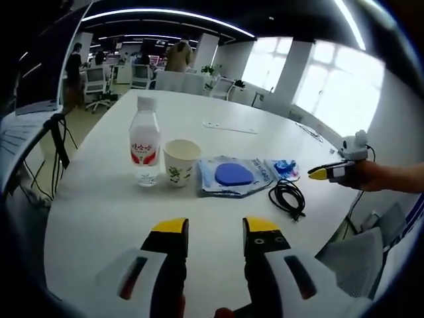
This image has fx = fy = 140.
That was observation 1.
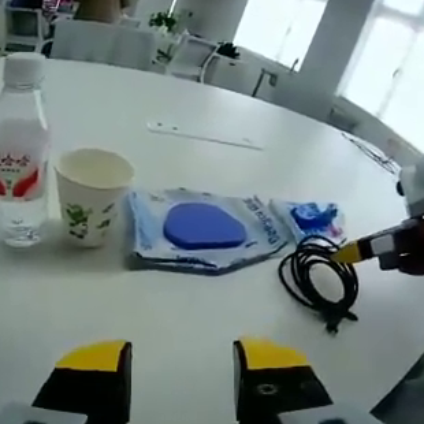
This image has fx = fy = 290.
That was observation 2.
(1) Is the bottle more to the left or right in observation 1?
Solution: left
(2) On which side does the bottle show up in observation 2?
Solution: left
